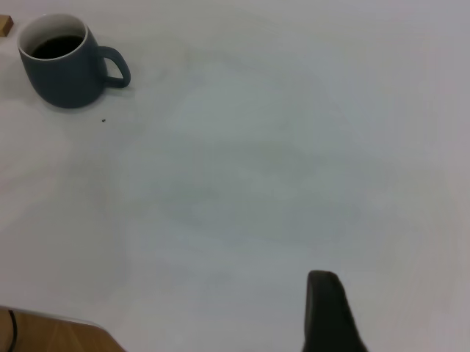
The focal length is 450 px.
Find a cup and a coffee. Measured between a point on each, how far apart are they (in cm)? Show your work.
Cup: at (70, 80), depth ≈ 54.9 cm
Coffee: at (57, 47), depth ≈ 58.9 cm
Offset across the image ≈ 6.1 cm
Depth offset = 58.9 − 54.9 = 4.0 cm
Total distance = √(offset across the image² + depth offset²) = √(6.1² + 4.0²) = 7.3 cm
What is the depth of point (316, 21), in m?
0.686
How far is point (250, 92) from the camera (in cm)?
61.2
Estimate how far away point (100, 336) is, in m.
0.447
